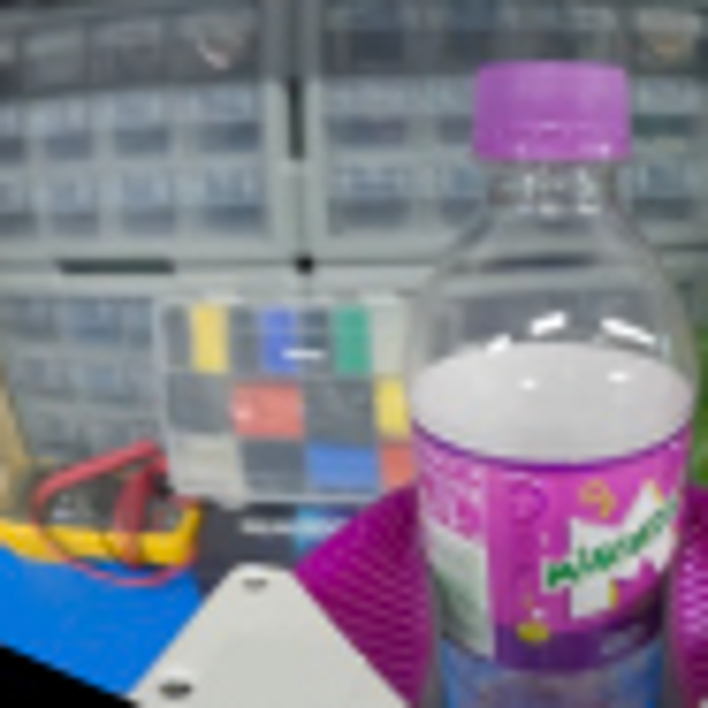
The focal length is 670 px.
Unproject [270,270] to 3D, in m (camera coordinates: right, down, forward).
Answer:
(-0.056, -0.052, 0.435)

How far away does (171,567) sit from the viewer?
0.440 meters

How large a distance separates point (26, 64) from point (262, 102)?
18.4 centimetres

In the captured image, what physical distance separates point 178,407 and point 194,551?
10.3cm

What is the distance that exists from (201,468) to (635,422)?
37.5 cm

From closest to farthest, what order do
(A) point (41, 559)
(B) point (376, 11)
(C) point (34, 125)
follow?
(B) point (376, 11) < (C) point (34, 125) < (A) point (41, 559)

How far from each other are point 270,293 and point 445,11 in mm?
203

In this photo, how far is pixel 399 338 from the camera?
0.402 meters

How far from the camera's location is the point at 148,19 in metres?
0.371

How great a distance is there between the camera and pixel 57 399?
50.8 centimetres

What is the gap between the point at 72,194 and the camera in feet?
1.416

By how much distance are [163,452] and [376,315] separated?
205mm

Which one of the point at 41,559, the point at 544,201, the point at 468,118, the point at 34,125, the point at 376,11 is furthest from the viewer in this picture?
the point at 41,559

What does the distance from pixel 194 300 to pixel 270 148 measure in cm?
10.6

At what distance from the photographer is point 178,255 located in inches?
17.32

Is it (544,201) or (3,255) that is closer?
(544,201)

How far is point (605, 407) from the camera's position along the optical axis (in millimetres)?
96

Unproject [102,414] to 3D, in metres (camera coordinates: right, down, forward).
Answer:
(-0.205, 0.057, 0.507)

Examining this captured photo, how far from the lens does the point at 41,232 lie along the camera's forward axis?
0.447 metres

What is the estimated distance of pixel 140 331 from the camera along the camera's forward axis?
471 millimetres

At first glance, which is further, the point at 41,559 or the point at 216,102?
the point at 41,559

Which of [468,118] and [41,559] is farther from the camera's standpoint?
[41,559]

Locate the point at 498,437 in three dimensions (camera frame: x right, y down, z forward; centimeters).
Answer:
(2.2, 1.3, 10.1)
